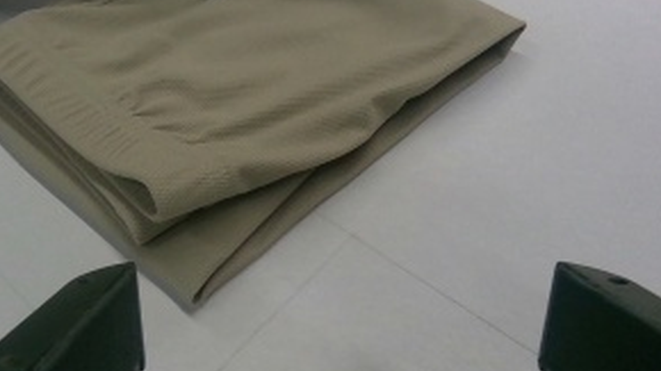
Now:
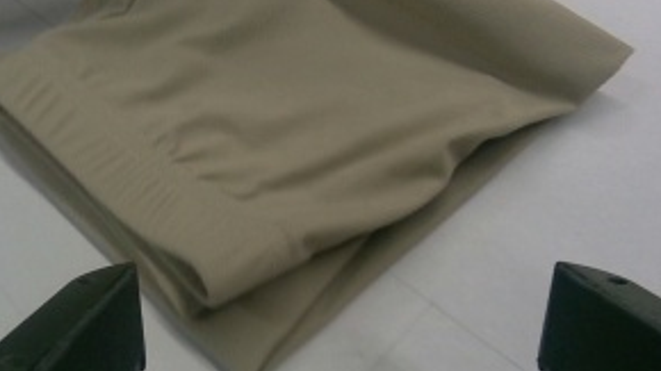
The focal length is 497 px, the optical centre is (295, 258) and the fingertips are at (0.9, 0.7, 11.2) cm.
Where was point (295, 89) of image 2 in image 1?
[243, 59]
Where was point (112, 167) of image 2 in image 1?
[80, 116]
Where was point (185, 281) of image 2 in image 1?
[140, 207]
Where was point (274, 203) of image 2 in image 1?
[220, 146]
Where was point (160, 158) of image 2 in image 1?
[123, 112]
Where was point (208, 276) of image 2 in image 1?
[155, 193]
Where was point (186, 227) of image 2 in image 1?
[141, 162]
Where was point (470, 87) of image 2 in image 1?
[392, 54]
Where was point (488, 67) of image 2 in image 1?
[408, 37]
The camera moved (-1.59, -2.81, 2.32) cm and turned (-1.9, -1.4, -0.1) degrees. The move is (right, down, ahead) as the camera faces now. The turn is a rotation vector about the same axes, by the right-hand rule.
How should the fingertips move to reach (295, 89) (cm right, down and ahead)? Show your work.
Match in image 1: (243, 59)
Lens distortion: small
Corrected for the turn = (243, 59) rotated by (1.9, 1.4, 0.1) degrees = (255, 40)
Parallax in y = 40 - 89 = -49 px
Pixels from centre = 40 - 258 = -218 px
Depth = (focal length * move down - pixels from centre * move ahead) / parallax = (497 * (-2.81) - (-218) * 2.32) / (-49) = (-1396.57 - (-505.76)) / (-49) = -890.81 / (-49) = 18.2 cm
Right of the camera = (x - centre x) * depth / focal length = (295 - 295) * 18.2 / 497 = 0.0 cm
Down from the camera = (y - centre y) * depth / focal length = (89 - 258) * 18.2 / 497 = -6.2 cm
Offset = (right, down, depth) - fingertips = (0.0, -6.2, 18.2) - (0.9, 0.7, 11.2) = (-0.9, -6.9, 7.0) cm
Is that point where the fingertips would close? no
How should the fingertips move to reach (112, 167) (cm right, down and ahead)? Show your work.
Match in image 1: (80, 116)
Lens distortion: small
Corrected for the turn = (80, 116) rotated by (1.9, 1.4, 0.1) degrees = (92, 99)
Parallax in y = 99 - 167 = -68 px
Pixels from centre = 99 - 258 = -159 px
Depth = (focal length * move down - pixels from centre * move ahead) / parallax = (497 * (-2.81) - (-159) * 2.32) / (-68) = (-1396.57 - (-368.88)) / (-68) = -1027.69 / (-68) = 15.1 cm
Right of the camera = (x - centre x) * depth / focal length = (112 - 295) * 15.1 / 497 = -5.6 cm
Down from the camera = (y - centre y) * depth / focal length = (167 - 258) * 15.1 / 497 = -2.8 cm
Offset = (right, down, depth) - fingertips = (-5.6, -2.8, 15.1) - (0.9, 0.7, 11.2) = (-6.5, -3.5, 3.9) cm
Is that point where the fingertips would close? no
